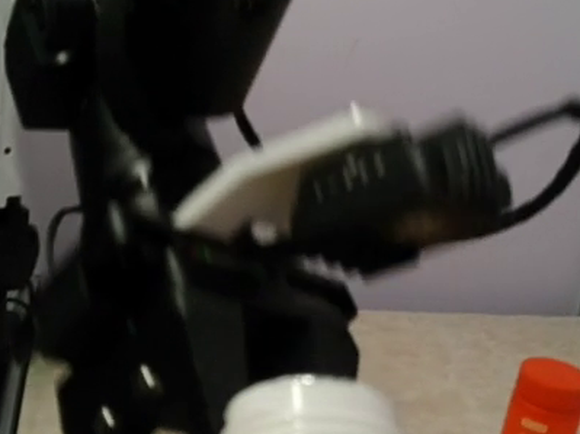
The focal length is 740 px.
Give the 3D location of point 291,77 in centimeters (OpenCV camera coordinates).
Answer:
(0.2, -15.6, 82.0)

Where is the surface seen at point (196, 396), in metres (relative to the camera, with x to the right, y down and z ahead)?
(-0.023, 0.045, 0.180)

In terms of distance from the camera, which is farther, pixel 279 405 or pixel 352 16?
pixel 352 16

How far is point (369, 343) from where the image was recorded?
2.537ft

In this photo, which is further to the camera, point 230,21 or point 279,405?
point 230,21

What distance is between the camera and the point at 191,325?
7.33 inches

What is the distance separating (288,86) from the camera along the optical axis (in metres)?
0.822

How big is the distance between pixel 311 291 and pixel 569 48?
772mm

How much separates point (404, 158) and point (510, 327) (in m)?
0.756

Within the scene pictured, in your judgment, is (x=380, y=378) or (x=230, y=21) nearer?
(x=230, y=21)

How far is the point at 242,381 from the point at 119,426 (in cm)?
4.0

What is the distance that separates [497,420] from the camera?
643mm

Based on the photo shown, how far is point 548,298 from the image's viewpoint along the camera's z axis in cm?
99.5

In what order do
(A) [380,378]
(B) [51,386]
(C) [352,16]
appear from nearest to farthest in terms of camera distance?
(B) [51,386] → (A) [380,378] → (C) [352,16]

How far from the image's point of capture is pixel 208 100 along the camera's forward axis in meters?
0.251

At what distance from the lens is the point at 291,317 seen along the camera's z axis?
219 millimetres

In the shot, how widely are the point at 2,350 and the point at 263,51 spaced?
431mm

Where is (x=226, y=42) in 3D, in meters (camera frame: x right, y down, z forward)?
(-0.021, -0.057, 0.238)

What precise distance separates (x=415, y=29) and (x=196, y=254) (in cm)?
68.9

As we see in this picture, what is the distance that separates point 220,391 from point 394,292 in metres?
0.762

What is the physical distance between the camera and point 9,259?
0.538 metres

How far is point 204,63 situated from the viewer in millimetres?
241

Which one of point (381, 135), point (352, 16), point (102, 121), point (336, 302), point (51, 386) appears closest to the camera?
point (381, 135)
